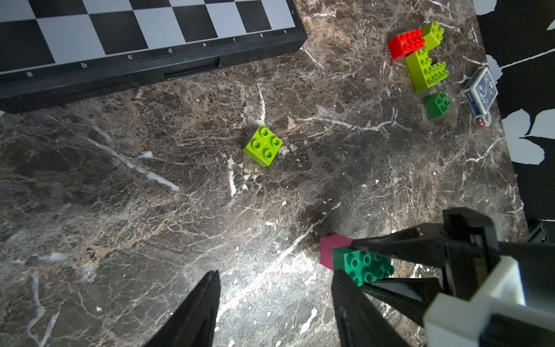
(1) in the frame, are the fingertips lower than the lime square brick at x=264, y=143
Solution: Yes.
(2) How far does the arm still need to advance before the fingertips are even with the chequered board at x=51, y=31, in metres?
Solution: Still 0.107 metres.
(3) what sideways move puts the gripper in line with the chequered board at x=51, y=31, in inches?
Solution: Looks like 6.4 inches left.
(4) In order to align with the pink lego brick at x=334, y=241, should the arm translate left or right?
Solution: For the pink lego brick at x=334, y=241, it's right.
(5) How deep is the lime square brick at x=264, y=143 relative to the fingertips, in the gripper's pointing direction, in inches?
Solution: About 5.4 inches.
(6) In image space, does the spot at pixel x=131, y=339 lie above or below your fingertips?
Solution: In the shot, the spot at pixel x=131, y=339 is below the fingertips.
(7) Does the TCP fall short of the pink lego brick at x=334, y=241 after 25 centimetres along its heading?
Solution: no
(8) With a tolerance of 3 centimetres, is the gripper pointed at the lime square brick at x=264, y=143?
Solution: yes
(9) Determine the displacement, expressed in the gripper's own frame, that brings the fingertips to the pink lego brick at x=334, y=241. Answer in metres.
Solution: It's 0.072 metres right, 0.087 metres down and 0.105 metres forward in the gripper's frame.
